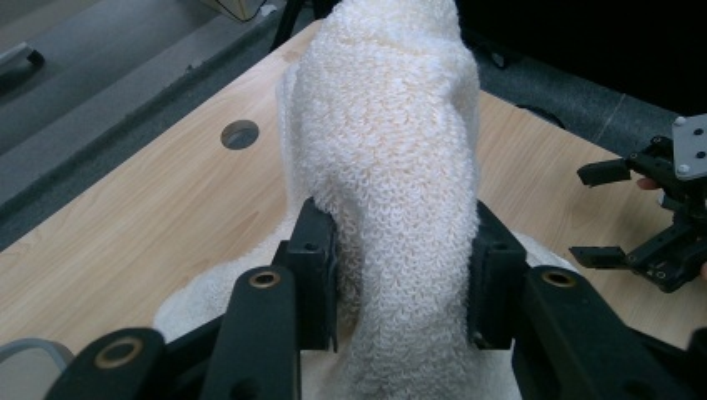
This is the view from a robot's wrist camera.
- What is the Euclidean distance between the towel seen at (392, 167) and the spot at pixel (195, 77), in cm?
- Somewhere around 157.2 cm.
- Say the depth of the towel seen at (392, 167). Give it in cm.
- It's about 8.5 cm away.
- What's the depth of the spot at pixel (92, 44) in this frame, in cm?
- 156.6 cm from the camera.
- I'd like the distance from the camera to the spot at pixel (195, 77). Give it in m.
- About 1.440 m from the camera.
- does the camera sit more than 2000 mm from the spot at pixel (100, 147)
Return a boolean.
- False
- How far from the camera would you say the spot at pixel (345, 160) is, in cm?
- About 8.8 cm.
